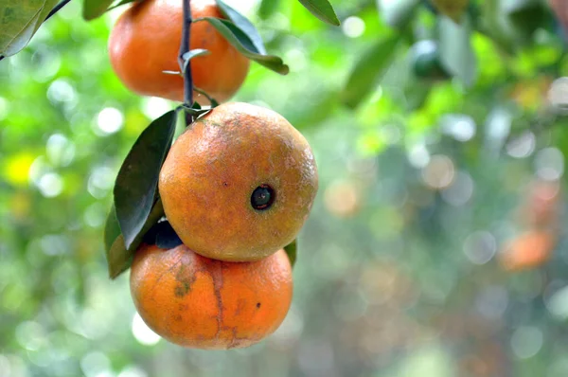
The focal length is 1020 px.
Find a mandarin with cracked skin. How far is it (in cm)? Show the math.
Pixel: (209, 297)
Edge pixels: (132, 288), (289, 305)
Size in pixels = sqrt((289 - 132)^2 + (305 - 288)^2) = 158 px
Physical size ≈ 6.4 cm
Depth = focal length * physical size / size in pixels = 1020 * 6.4 / 158 = 41.3 cm
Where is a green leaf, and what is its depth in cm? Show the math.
Pixel: (142, 175)
Edge pixels: (125, 245), (169, 111)
Size in pixels = sqrt((169 - 125)^2 + (245 - 111)^2) = 141 px
Physical size ≈ 5.9 cm
Depth = focal length * physical size / size in pixels = 1020 * 5.9 / 141 = 42.7 cm
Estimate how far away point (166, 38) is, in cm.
45.4
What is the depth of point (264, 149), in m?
0.378
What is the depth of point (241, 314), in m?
0.410
